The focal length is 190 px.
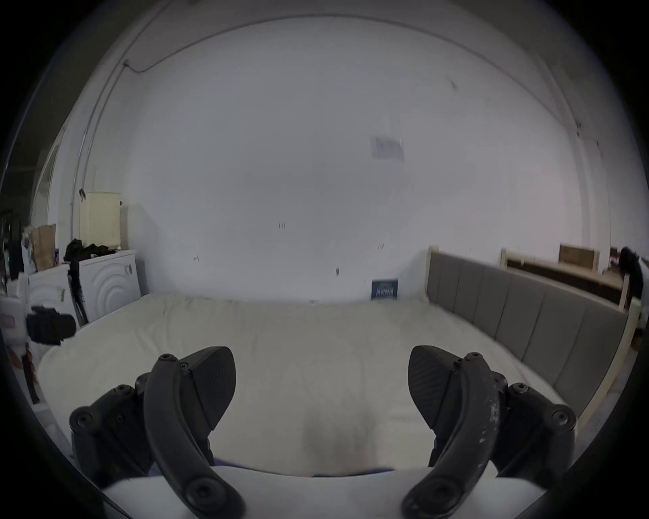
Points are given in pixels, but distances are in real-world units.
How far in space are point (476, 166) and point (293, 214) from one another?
143.3cm

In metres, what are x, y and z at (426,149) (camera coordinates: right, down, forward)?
(0.696, -0.756, 1.052)

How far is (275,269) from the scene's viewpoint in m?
1.158

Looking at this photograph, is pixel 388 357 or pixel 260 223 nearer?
pixel 388 357

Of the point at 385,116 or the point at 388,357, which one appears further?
the point at 385,116

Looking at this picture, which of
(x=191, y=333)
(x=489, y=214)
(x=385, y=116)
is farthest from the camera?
(x=489, y=214)

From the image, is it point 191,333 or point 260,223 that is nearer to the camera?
point 191,333

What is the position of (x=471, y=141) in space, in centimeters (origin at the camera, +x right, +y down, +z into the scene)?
(115.9, -93.5, 102.6)

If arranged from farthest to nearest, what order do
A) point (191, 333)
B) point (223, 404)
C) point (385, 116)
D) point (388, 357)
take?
point (385, 116) > point (191, 333) > point (388, 357) > point (223, 404)

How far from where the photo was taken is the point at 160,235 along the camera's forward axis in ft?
3.654

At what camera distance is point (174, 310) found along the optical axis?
2.746 ft

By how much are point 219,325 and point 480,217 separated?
181.9cm

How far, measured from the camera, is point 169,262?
114.3 cm

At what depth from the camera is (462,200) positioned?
43.51 inches

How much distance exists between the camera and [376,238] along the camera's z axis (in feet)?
3.747

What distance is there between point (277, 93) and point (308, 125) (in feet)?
1.214

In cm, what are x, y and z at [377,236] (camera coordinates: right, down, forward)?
(32.5, -14.5, 114.1)

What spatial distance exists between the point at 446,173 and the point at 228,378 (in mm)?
1498

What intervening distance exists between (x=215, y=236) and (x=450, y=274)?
1.403 metres

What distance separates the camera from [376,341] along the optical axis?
2.215ft

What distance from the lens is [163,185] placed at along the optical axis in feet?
3.467

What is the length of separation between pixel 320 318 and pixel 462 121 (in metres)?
1.792

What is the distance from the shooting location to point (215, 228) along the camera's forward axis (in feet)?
3.663
